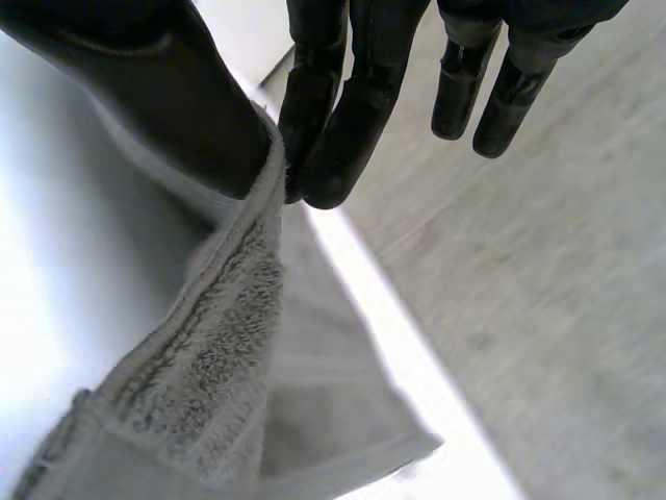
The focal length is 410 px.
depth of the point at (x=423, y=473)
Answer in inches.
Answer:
15.7 in, roughly.
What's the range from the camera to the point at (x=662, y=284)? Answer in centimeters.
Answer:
Looks like 47.9 cm.
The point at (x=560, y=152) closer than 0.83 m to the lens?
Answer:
yep
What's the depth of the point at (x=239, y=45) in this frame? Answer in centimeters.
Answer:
Somewhere near 90.7 cm.
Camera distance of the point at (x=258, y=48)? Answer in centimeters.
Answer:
Roughly 93.2 cm.
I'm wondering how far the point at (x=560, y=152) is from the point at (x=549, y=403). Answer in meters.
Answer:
My estimate is 0.343 m.
